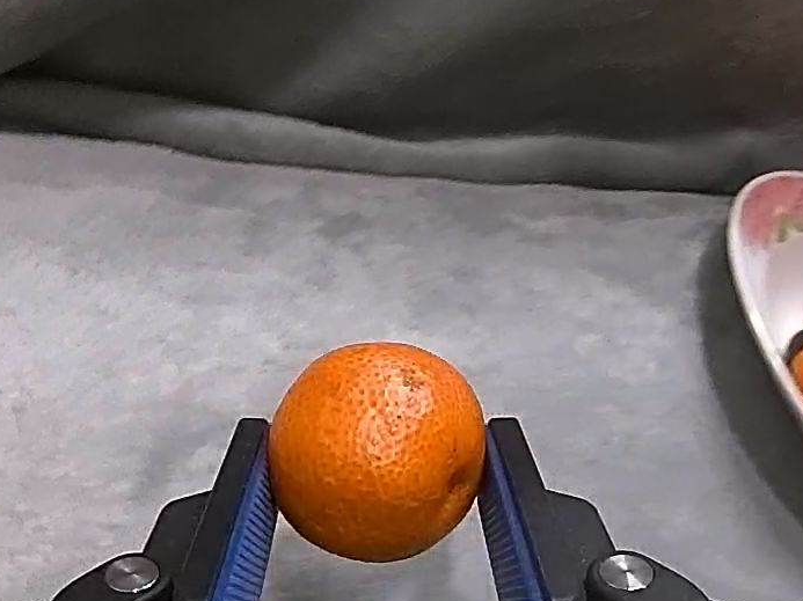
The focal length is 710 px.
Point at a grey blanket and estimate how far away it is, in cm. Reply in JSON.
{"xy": [44, 321], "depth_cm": 16.9}
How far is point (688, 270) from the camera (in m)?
0.247
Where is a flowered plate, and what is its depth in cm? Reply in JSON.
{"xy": [775, 227], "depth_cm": 24.8}
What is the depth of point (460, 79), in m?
0.239
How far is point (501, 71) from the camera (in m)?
0.238
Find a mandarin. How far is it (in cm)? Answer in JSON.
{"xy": [377, 449], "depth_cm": 9.8}
